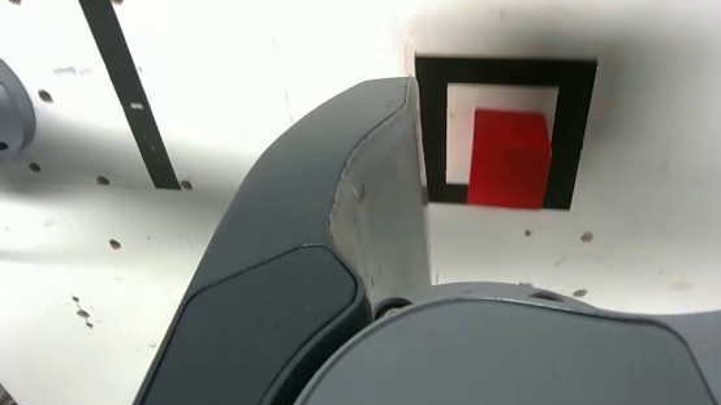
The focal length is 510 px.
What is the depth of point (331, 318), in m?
0.065
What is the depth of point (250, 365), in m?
0.061
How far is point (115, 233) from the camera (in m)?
0.394
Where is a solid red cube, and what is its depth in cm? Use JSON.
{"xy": [513, 151], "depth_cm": 25.7}
